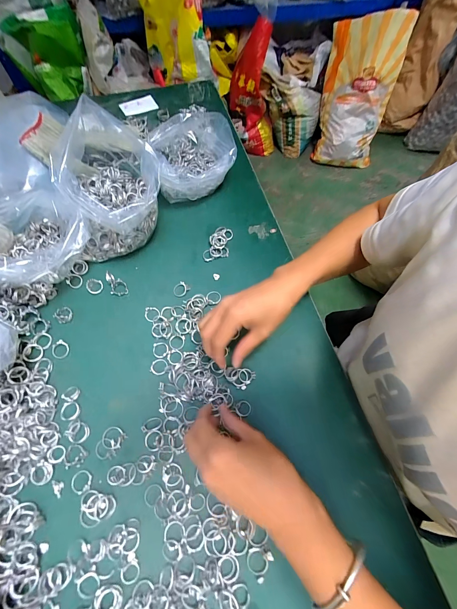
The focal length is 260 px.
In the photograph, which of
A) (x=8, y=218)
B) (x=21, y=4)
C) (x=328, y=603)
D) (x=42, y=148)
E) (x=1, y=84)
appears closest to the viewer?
(x=328, y=603)

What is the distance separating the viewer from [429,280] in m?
0.213

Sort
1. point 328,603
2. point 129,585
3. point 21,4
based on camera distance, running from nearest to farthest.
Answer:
point 328,603 → point 129,585 → point 21,4

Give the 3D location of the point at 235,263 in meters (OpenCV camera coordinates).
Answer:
(0.010, -0.065, 0.413)

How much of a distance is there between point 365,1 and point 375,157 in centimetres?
74.1

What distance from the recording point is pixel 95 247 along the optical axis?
0.395 meters

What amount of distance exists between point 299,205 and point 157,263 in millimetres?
1248

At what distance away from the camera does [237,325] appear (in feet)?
0.924

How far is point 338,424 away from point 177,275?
295mm

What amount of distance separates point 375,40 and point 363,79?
0.162 m

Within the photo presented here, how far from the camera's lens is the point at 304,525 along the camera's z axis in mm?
196

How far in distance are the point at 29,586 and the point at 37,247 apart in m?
0.389

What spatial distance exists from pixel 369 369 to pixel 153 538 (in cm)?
27.9

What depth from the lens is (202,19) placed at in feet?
3.866

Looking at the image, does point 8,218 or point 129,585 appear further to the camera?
point 8,218

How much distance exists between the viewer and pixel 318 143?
62.76 inches

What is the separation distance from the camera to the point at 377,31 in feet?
4.155

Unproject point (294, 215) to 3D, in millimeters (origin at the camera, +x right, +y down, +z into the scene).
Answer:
(351, -472, 1403)

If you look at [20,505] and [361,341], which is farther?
[361,341]

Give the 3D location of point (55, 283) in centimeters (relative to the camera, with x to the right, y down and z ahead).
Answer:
(-25.0, -3.1, 38.0)

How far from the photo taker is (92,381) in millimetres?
339

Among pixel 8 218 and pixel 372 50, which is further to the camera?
pixel 372 50

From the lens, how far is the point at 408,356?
22.0cm
